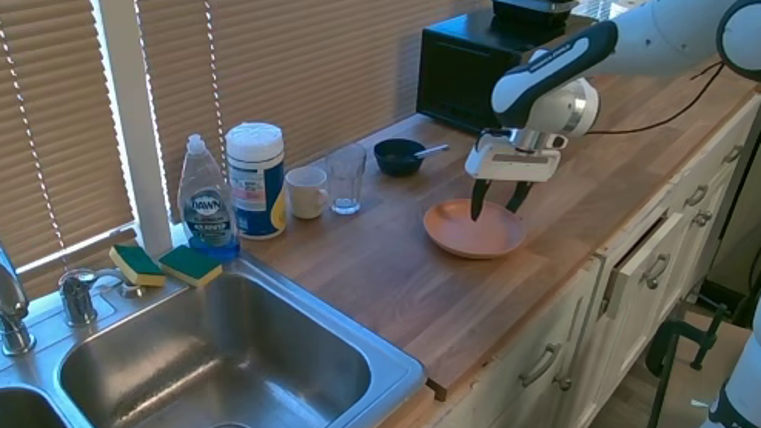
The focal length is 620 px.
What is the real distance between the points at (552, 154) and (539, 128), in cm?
19.2
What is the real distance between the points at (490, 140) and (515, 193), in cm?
16.4
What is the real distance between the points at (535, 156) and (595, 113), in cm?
18.5
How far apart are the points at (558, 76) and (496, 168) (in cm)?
28.0
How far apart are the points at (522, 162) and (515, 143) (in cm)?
6.0
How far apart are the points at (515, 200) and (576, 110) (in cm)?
27.8
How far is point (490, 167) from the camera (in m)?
1.152
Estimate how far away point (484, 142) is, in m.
1.132
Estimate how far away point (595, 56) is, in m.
0.855
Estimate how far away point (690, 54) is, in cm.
78.8
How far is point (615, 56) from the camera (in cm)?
84.3
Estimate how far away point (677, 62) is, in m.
0.809
